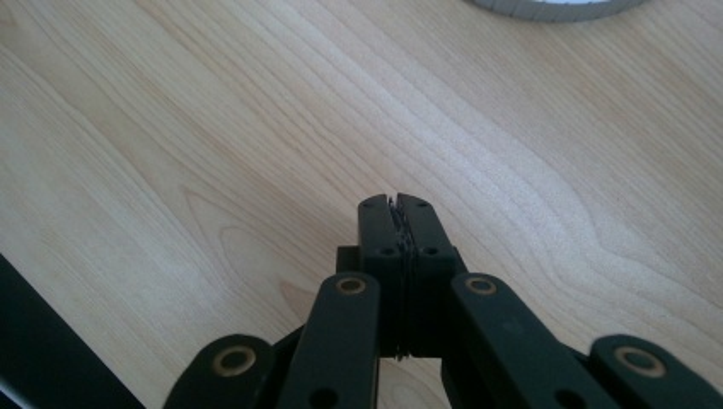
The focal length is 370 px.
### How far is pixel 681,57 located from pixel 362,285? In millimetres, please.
202 mm.

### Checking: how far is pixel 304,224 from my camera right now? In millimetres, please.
191 mm.

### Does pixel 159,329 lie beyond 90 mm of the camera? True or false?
True.

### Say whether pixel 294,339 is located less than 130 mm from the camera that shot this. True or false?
True.

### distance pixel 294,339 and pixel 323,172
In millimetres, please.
130 mm.

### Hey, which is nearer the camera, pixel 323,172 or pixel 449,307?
Pixel 449,307.

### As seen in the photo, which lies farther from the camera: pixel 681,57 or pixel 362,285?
Pixel 681,57.

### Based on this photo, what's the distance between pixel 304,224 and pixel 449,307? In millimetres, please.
127 mm.

